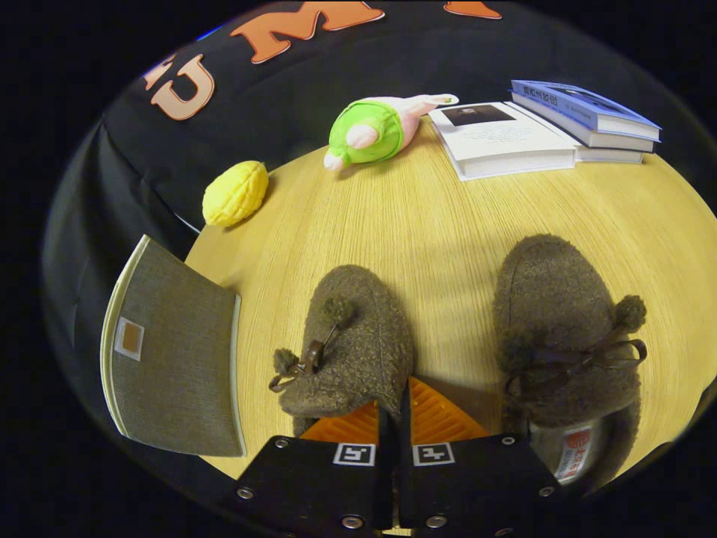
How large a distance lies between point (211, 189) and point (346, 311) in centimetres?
48.9

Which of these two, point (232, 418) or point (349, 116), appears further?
point (349, 116)

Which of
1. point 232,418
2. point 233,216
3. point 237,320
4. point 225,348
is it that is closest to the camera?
point 232,418

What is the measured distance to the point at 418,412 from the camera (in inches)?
3.57

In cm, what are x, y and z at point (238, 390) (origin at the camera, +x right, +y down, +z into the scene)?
(-15.3, 16.4, 23.8)

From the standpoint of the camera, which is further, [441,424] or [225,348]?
[225,348]

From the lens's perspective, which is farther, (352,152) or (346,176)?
(346,176)

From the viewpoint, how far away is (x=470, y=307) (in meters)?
0.174

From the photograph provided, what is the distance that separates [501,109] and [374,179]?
285 mm

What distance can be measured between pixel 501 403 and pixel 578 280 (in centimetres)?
10.6

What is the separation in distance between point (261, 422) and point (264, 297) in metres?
0.179

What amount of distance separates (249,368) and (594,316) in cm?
32.2

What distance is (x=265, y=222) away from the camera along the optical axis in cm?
43.9

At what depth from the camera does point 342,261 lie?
273 millimetres

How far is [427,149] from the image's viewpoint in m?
0.335

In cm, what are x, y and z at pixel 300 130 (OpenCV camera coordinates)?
(-18.4, -45.5, 58.8)

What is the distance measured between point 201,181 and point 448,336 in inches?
40.32

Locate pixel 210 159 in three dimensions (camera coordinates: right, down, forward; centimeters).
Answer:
(-55.2, -44.8, 67.5)

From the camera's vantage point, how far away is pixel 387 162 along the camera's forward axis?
0.363 m

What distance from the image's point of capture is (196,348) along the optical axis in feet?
0.703

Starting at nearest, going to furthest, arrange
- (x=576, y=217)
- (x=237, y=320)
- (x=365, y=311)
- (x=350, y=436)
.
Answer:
(x=350, y=436) → (x=365, y=311) → (x=576, y=217) → (x=237, y=320)

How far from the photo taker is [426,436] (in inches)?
2.76

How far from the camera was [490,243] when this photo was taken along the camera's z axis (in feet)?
0.644
